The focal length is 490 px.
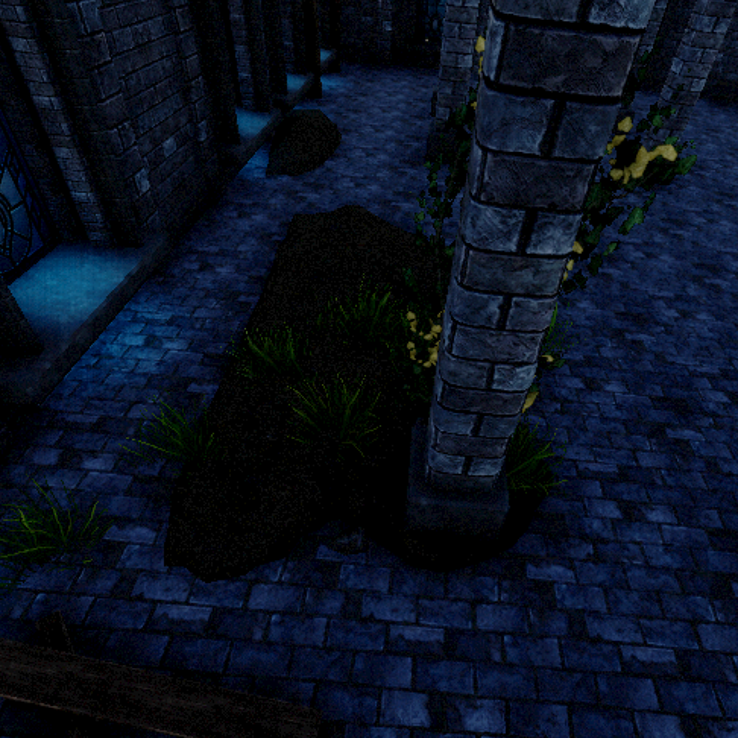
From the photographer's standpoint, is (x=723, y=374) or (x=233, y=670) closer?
(x=233, y=670)

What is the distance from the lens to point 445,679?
2.83 metres

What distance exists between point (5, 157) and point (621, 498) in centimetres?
590

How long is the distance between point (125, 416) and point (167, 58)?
4.41 meters

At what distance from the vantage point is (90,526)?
143 inches

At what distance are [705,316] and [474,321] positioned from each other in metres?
5.09

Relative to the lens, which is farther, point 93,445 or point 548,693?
point 93,445

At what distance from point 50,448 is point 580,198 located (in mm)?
4280

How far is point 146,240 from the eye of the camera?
5473mm

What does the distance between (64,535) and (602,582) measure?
3.75 m

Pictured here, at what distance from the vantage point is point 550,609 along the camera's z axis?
3124 mm

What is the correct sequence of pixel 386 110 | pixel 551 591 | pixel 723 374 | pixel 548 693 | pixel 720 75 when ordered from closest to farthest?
pixel 548 693
pixel 551 591
pixel 723 374
pixel 386 110
pixel 720 75

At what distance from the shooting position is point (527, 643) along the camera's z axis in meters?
2.97

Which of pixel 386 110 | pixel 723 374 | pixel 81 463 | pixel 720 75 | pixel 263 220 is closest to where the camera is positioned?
pixel 81 463

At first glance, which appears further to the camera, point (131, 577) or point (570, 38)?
point (131, 577)

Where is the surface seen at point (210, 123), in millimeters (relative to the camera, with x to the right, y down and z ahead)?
(-2179, -3417, 7221)

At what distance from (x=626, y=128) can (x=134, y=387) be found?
436 cm

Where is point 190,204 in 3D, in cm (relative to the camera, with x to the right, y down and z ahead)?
(-238, -222, 697)

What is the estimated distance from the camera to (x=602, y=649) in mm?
2932

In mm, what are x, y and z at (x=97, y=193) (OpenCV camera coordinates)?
(-2543, -1650, 4961)

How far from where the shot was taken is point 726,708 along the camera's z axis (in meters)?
2.67

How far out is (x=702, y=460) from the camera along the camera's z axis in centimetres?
407

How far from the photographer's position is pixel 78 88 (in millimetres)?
4384
